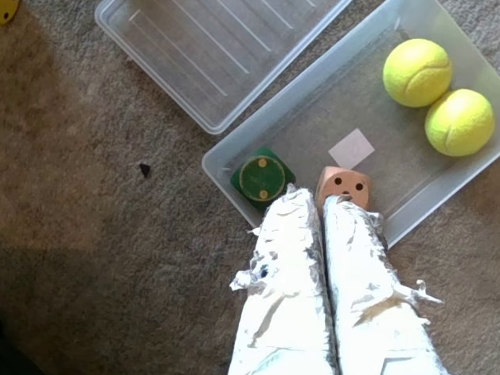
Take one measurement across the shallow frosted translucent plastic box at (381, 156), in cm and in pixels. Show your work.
True size ~ 20.5 cm
Edge pixels: (307, 69), (430, 213)
Size in the image = sqrt((430 - 307)**2 + (213 - 69)**2) = 189 px
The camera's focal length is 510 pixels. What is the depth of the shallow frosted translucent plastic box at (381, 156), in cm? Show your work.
Distance from the camera = focal length * true size / size in the image = 510 * 20.5 / 189 = 55.3 cm
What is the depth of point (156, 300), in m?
0.58
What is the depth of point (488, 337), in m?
0.58
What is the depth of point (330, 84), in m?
0.56
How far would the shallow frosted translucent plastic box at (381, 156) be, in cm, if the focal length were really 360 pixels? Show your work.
Distance from the camera = focal length * true size / size in the image = 360 * 20.5 / 189 = 39.0 cm
